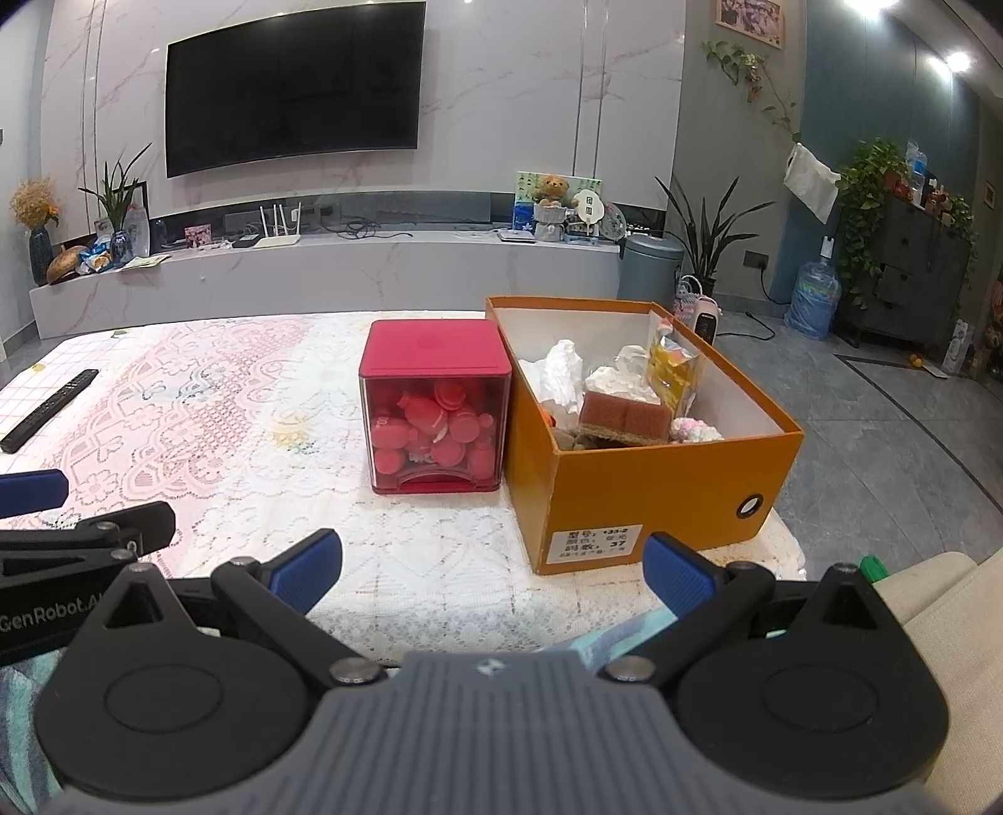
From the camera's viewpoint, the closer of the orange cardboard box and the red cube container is the orange cardboard box.
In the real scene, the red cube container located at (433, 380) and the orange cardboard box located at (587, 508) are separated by 5.9 inches, point to point.
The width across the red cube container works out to 4.4 inches.
